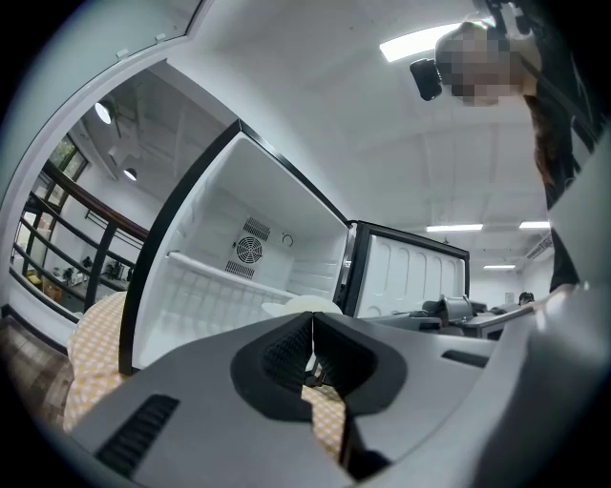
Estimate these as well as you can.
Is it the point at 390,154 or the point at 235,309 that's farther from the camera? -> the point at 390,154
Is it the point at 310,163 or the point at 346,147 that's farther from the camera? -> the point at 346,147
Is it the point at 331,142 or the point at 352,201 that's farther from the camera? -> the point at 352,201
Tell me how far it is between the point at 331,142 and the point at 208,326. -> 2.62 metres
